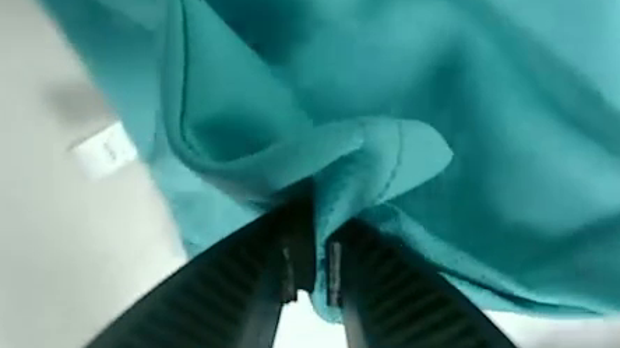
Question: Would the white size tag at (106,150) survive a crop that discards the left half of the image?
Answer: no

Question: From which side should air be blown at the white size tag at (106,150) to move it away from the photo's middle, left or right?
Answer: right

